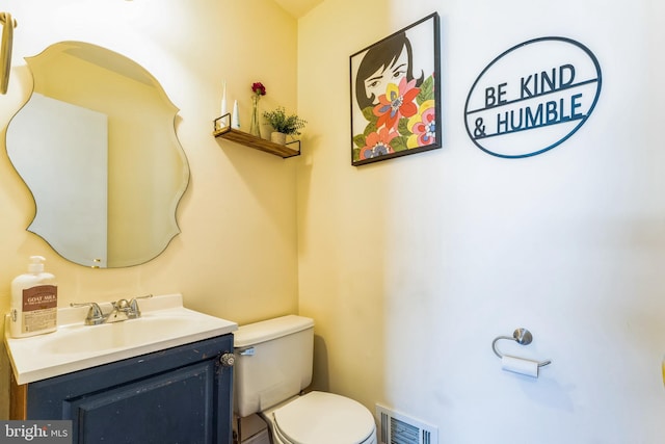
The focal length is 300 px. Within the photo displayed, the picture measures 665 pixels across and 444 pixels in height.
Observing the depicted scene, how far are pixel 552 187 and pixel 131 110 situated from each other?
1.61 m

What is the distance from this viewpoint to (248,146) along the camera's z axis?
1558mm

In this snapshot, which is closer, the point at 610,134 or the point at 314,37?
the point at 610,134

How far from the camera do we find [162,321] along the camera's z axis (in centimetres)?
112

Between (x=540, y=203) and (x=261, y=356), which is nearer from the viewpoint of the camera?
(x=540, y=203)

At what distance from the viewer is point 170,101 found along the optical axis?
129 cm

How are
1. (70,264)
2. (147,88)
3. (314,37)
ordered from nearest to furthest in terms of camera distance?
(70,264), (147,88), (314,37)

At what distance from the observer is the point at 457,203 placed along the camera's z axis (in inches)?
47.4

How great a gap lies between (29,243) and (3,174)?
23cm

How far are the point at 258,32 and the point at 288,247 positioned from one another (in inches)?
48.2

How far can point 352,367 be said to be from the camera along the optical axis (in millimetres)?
1538

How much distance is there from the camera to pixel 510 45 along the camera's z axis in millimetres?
1089

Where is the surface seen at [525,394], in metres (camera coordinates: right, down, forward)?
(0.68, 0.61, 1.04)

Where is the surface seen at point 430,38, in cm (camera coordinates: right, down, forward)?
(42, -79, 127)

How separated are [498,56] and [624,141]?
0.51m

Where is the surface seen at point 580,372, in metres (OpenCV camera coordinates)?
(0.79, 0.48, 0.95)

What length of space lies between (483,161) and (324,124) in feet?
2.94

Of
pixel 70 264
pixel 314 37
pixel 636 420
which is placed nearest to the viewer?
pixel 636 420

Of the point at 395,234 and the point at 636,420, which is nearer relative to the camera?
the point at 636,420

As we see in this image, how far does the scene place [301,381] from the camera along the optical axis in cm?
148

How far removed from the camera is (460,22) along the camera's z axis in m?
1.21

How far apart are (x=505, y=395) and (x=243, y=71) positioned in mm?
1876

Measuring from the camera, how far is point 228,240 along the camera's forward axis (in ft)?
4.83
